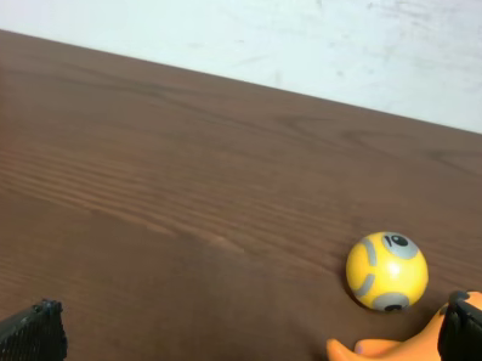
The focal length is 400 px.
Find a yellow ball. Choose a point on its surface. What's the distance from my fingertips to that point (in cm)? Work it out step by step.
Where the fingertips would meet: pixel (242, 323), depth ≈ 9.5 cm
Yellow ball: pixel (385, 261), depth ≈ 27.3 cm
Ahead = object depth - fingertip depth = 27.3 - 9.5 = 17.8 cm
Right of the fingertips ≈ 9.7 cm
Down from the fingertips ≈ 2.0 cm
Total distance = √(ahead² + right² + down²) = √(17.8² + 9.7² + 2.0²) = 20.4 cm
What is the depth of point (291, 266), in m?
0.327
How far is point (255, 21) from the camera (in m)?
0.574
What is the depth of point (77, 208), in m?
0.347
